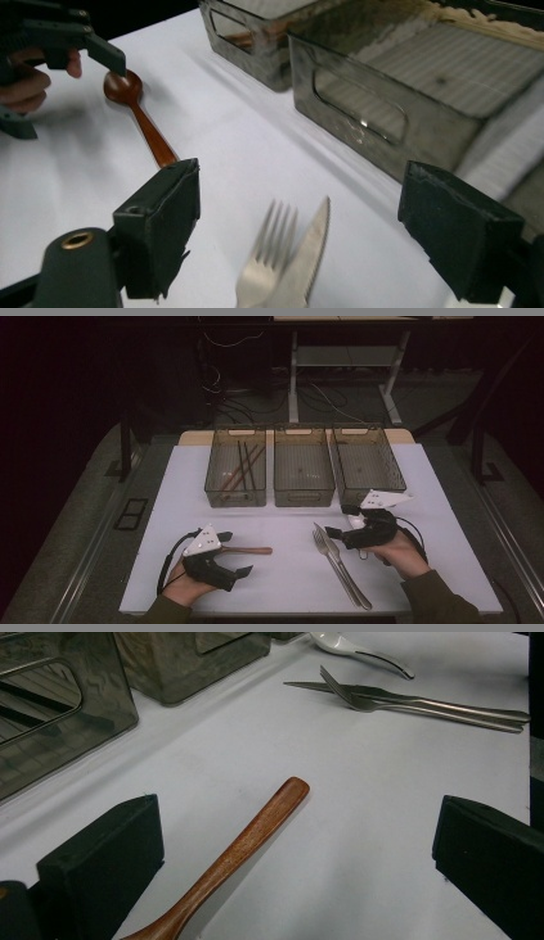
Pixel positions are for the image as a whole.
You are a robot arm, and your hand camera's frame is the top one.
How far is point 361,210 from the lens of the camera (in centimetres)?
19.0

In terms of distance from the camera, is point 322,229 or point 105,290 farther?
point 322,229

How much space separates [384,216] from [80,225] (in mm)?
224

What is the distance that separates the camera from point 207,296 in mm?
166

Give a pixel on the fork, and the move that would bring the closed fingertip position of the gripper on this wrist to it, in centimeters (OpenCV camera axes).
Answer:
(269, 255), offset (-1.0, 5.7, 6.2)

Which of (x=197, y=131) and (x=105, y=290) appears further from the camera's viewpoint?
(x=197, y=131)

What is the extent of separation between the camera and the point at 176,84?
0.330m

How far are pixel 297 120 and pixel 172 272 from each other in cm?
20.4

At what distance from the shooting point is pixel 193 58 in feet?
1.210

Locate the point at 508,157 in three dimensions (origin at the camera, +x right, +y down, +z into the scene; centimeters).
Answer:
(17.3, 0.2, 20.3)

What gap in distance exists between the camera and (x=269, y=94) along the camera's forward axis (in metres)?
0.293

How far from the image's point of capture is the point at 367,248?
0.567ft

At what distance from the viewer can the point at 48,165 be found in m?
0.263

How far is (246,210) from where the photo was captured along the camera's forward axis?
202 millimetres

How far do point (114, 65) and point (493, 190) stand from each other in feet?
1.067

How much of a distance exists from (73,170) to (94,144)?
3.2 cm

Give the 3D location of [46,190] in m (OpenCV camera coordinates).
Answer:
(-0.196, 0.032, 0.241)

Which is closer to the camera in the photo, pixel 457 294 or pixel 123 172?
pixel 457 294
